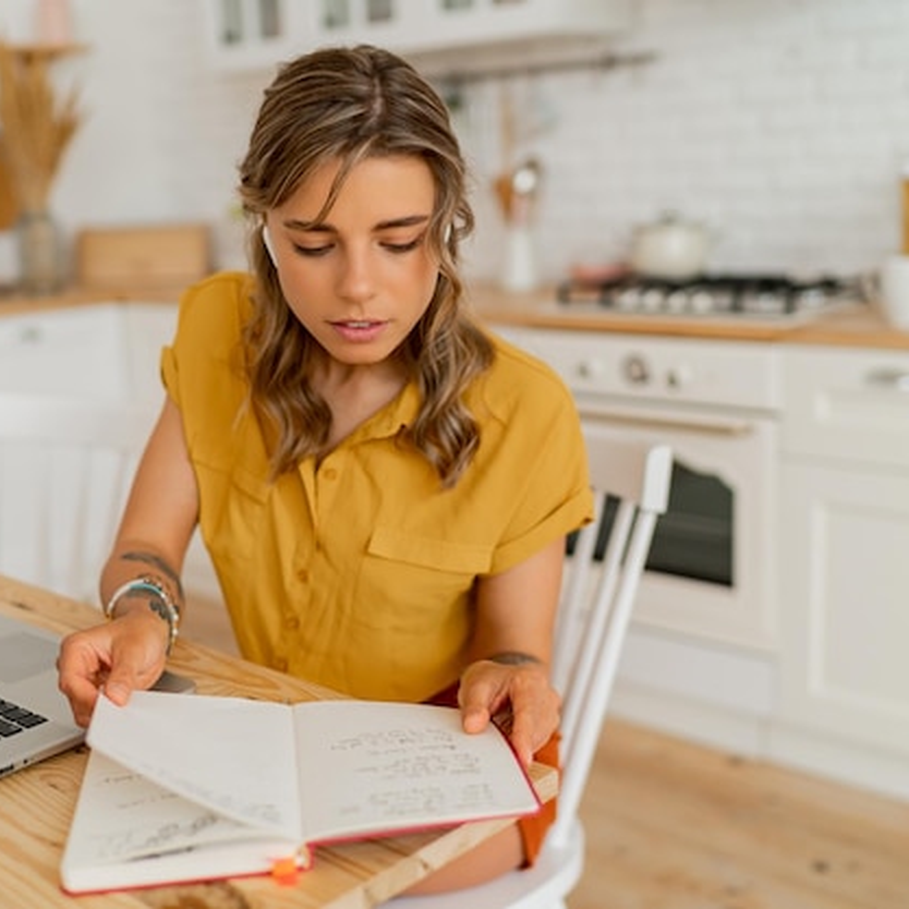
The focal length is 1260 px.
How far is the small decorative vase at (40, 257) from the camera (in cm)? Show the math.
Opposite edges: (37, 211), (46, 293)
Real size ≈ 25.4 cm
Size in pixels = √((46 - 37)² + (293 - 211)²) = 82 px
Distance = focal length × real size / size in pixels = 1260 × 25.4 / 82 = 390.3 cm
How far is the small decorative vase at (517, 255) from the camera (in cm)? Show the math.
Opposite edges: (519, 226), (519, 293)
Real size ≈ 18.4 cm
Size in pixels = 293 - 226 = 67 px
Distance = focal length × real size / size in pixels = 1260 × 18.4 / 67 = 346.0 cm
